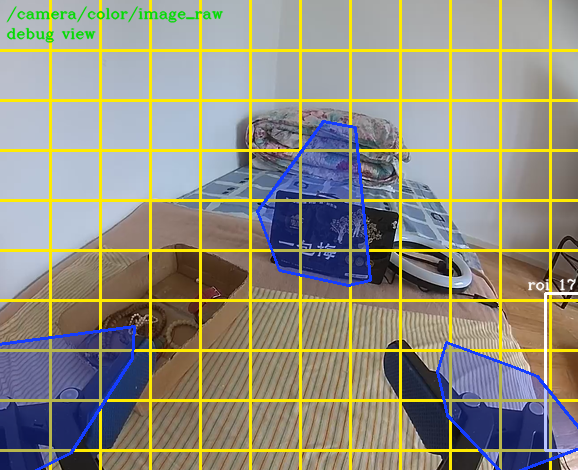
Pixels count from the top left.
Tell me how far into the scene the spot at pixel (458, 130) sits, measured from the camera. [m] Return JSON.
{"estimate_m": 1.378}
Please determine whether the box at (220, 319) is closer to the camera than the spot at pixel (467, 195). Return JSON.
{"estimate": true}
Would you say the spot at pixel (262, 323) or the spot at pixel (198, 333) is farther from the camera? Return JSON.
{"estimate": "spot at pixel (262, 323)"}
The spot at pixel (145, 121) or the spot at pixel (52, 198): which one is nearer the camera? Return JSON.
{"estimate": "spot at pixel (52, 198)"}
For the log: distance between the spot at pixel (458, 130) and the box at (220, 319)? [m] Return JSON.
{"estimate_m": 1.715}
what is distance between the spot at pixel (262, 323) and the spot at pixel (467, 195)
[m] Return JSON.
{"estimate_m": 1.694}
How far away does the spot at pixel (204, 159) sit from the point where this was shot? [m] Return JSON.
{"estimate_m": 1.021}
